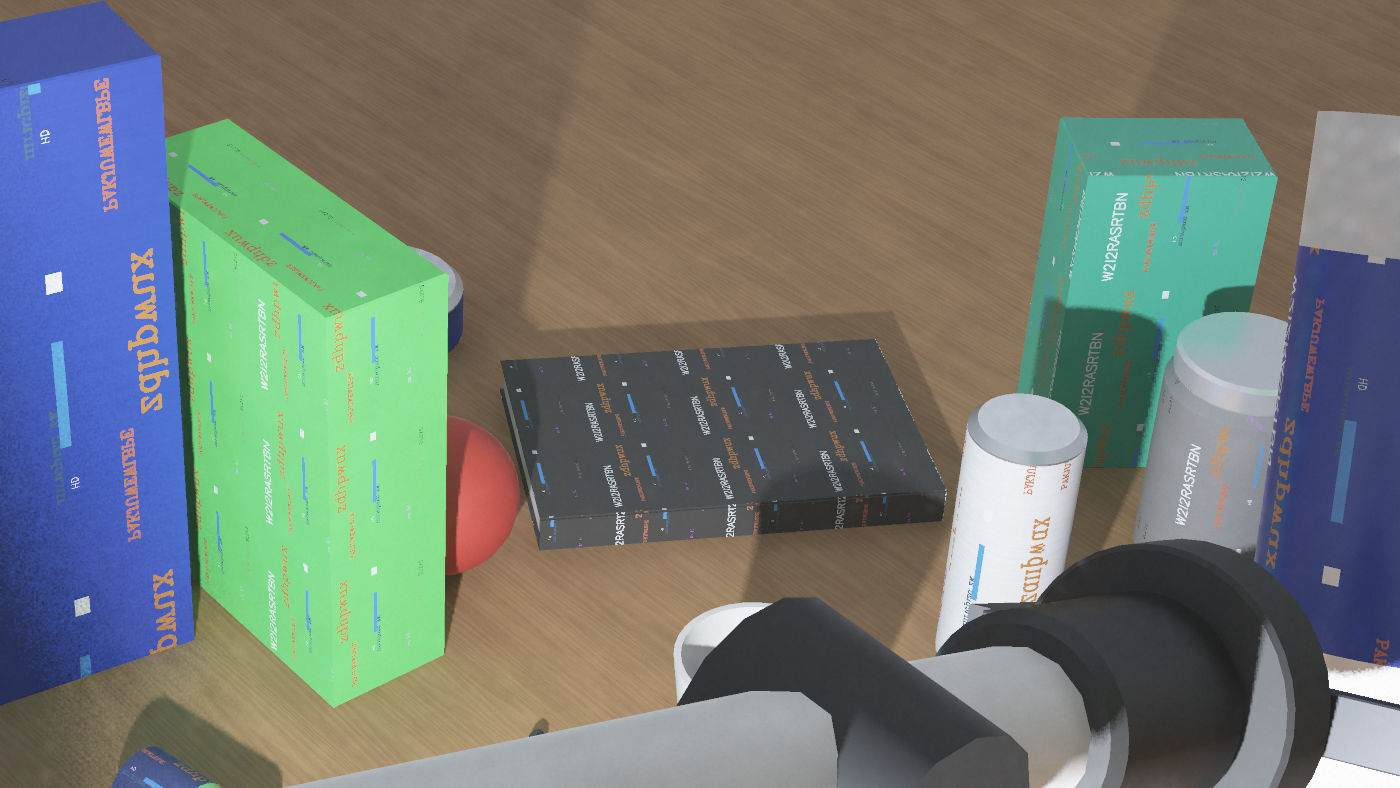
| depth at the box near (308, 414) | 3.6 ft |
| camera range to the book near (716, 444) | 4.3 ft |
| estimated 3D distance, the box near (308, 414) to the book near (716, 444) | 0.9 ft |
